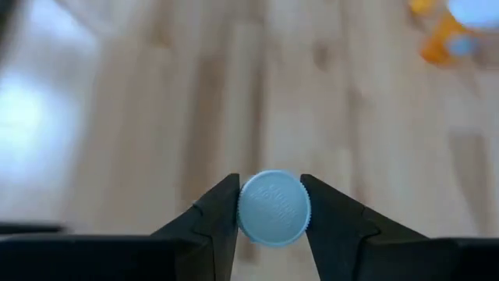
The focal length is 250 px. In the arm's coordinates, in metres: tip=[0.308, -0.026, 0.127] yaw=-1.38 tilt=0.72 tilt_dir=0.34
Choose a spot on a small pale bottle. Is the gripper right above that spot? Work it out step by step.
Small pale bottle: at (273, 208)
Where the gripper would land: (274, 186)
Error right in the image ~ 0.000 m
Error up in the image ~ -0.011 m
Image right, in the arm's axes = (cos(yaw), sin(yaw)) = (cos(-1.38), sin(-1.38)) = (0.190, -0.982)
Image up, in the arm's axes = (-sin(yaw), cos(yaw)) = (0.982, 0.190)
Move = error right * image right + error up * image up = 0.000 * (0.190, -0.982) + (-0.011) * (0.982, 0.190) = (-0.011, -0.002) m
Goal = tip + move = (0.308, -0.026) + (-0.011, -0.002) = (0.297, -0.028) m
Length of the move = sqrt((-0.011)**2 + (-0.002)**2) = 0.011 m
Lined up (within 0.02 m)? 0.011 < 0.02, so yes
